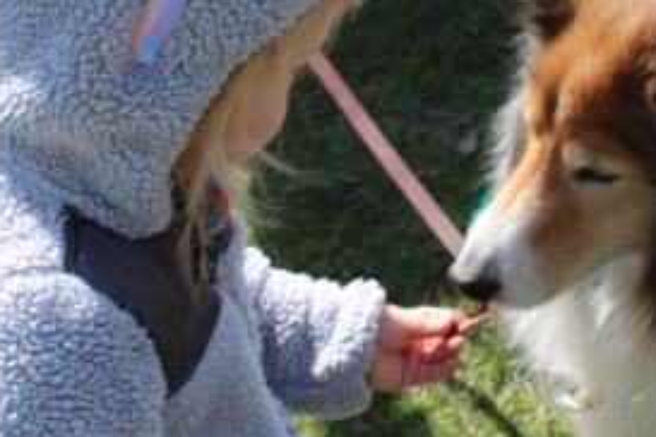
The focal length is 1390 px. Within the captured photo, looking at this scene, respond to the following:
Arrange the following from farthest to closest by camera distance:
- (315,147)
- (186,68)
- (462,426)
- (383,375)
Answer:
(315,147), (462,426), (383,375), (186,68)

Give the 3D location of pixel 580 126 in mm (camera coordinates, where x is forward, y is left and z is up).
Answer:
(2311, -424, 155)

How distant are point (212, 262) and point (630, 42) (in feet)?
2.67

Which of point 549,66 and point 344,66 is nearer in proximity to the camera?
point 549,66

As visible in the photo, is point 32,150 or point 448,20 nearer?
point 32,150

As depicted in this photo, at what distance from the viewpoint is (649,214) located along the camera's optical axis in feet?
7.73

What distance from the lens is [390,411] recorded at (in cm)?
345

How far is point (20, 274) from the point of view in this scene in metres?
1.58

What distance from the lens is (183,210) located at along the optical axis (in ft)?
5.88

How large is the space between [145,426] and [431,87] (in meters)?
2.76

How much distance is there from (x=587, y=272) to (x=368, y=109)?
6.22 feet

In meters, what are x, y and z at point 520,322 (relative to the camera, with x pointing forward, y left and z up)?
(2.89, -0.40, -0.22)

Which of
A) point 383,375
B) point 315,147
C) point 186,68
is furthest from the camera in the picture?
point 315,147

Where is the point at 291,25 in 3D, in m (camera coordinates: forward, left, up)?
(1.61, 0.04, 0.22)

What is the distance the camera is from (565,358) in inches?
109

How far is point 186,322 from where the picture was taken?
5.79ft

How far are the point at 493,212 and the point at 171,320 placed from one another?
2.93ft

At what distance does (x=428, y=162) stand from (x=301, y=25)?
240 cm

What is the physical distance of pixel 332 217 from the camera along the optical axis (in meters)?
4.00

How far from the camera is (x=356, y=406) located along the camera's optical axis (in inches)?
90.0

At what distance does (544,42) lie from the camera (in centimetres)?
252

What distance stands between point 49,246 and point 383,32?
9.85ft

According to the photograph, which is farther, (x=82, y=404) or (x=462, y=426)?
(x=462, y=426)
